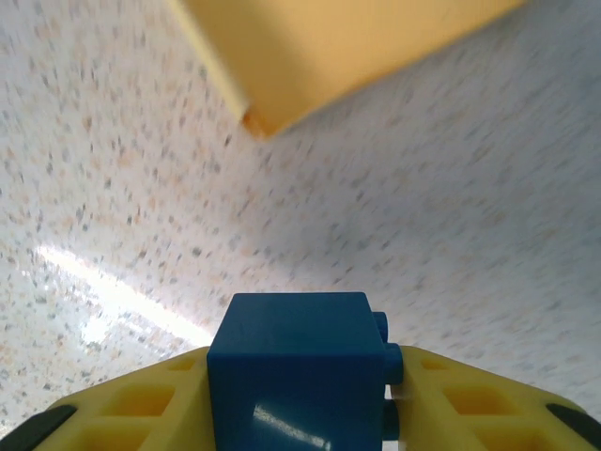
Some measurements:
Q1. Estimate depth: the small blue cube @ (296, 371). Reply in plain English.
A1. The depth is 78 millimeters.

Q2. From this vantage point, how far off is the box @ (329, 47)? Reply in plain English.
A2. The camera is 149 millimeters from the box @ (329, 47).

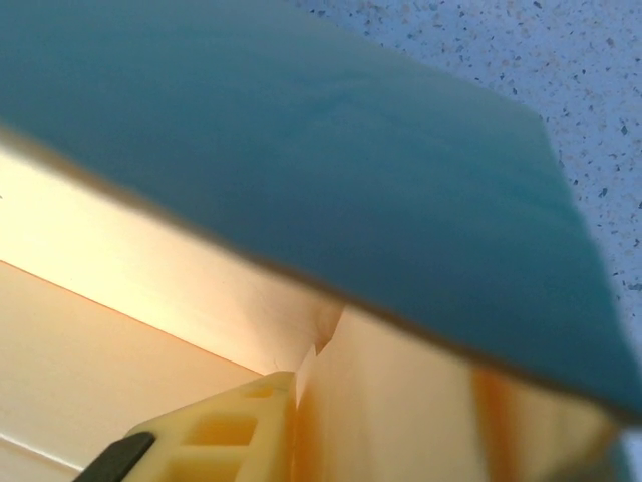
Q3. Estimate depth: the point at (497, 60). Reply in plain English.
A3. The depth is 179 millimeters.

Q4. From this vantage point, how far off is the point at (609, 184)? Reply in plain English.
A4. The camera is 182 millimeters from the point at (609, 184).

